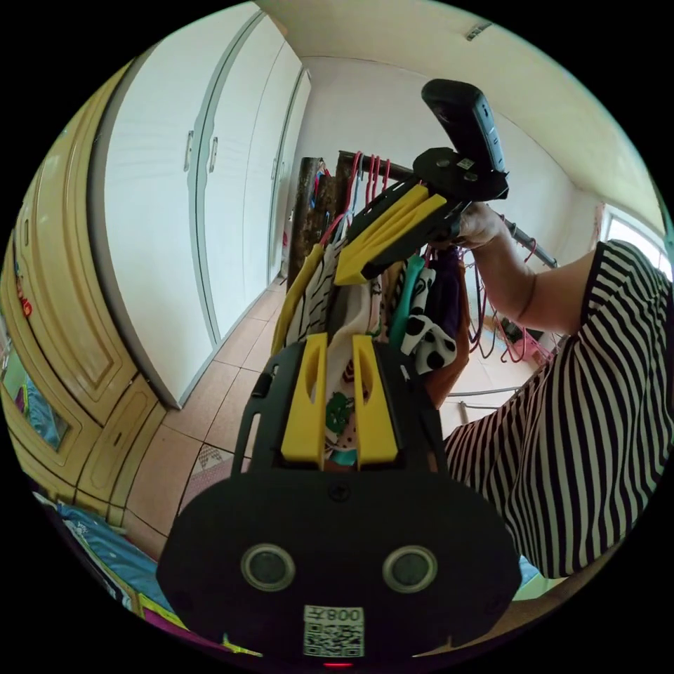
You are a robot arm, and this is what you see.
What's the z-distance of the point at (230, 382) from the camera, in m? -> Close to 1.294 m.
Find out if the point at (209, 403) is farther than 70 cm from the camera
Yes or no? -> Yes.
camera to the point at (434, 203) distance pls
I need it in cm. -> The depth is 9.6 cm.
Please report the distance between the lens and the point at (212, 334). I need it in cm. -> Estimated at 130.2 cm.
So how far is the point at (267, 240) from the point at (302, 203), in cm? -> They're about 188.3 cm apart.
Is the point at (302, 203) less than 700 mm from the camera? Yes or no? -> Yes.
